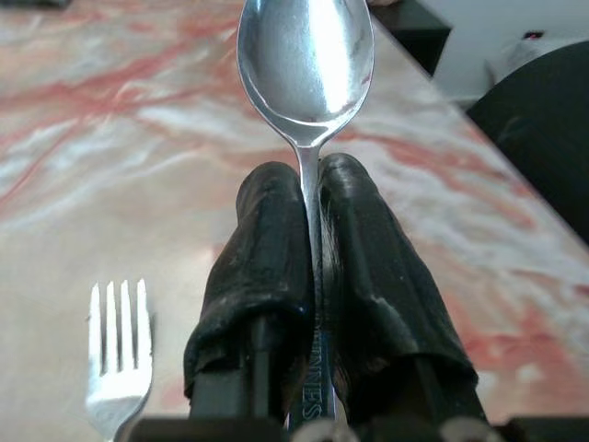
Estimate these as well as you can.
- the spot at pixel (67,261) distance to camera: 7.1 in.
- pixel of the spoon: (306,64)
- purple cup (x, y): Not in view.
